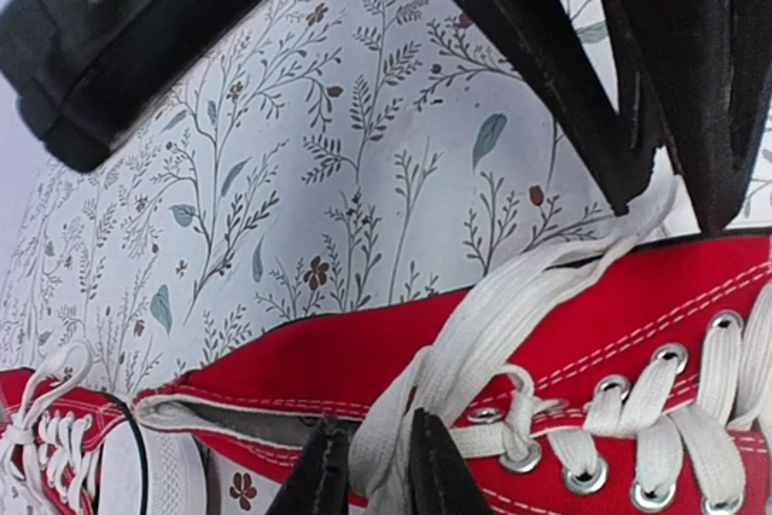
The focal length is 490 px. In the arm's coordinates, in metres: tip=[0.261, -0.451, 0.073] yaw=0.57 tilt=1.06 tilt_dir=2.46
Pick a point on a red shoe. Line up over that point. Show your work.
Red shoe: at (108, 477)
Spot straight below the gripper: (379, 434)
Offset right in the picture ≈ -0.147 m
Offset up in the picture ≈ -0.028 m
Picture right, in the arm's axes = (cos(yaw), sin(yaw)) = (cos(0.57), sin(0.57)) = (0.842, 0.540)
Picture up, in the arm's axes = (-sin(yaw), cos(yaw)) = (-0.540, 0.842)
Move = offset right * picture right + offset up * picture up = -0.147 * (0.842, 0.540) + (-0.028) * (-0.540, 0.842) = (-0.109, -0.103) m
Target = tip + move = (0.261, -0.451) + (-0.109, -0.103) = (0.152, -0.554) m
Length of the move = sqrt((-0.109)^2 + (-0.103)^2) = 0.150 m
Lined up already (within 0.02 m)? 0.150 >= 0.02, so no
